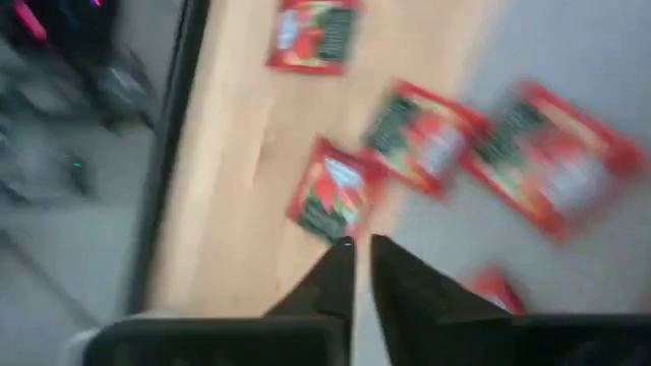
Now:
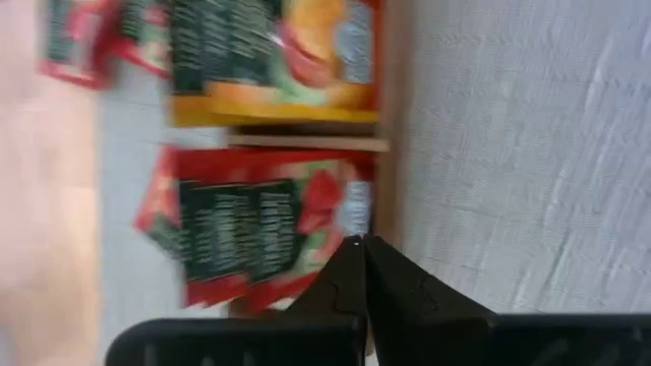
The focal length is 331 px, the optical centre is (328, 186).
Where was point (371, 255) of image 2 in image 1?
on the gripper
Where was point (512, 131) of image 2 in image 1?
out of view
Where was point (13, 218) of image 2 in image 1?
[240, 262]
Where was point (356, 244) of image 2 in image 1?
on the gripper
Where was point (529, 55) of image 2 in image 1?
out of view
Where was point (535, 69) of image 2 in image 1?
out of view
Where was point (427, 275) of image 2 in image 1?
on the gripper
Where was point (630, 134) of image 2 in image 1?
out of view
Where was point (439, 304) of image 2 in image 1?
on the gripper
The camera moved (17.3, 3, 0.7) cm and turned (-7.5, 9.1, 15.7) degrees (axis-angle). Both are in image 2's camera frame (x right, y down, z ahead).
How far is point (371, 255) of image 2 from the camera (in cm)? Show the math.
Same point in image 1: it moves with the camera, so can't triangulate
Estimated depth ≈ 8.8 cm
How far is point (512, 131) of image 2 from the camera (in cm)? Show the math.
Same point in image 1: out of view, so can't triangulate
Estimated depth ≈ 15.0 cm
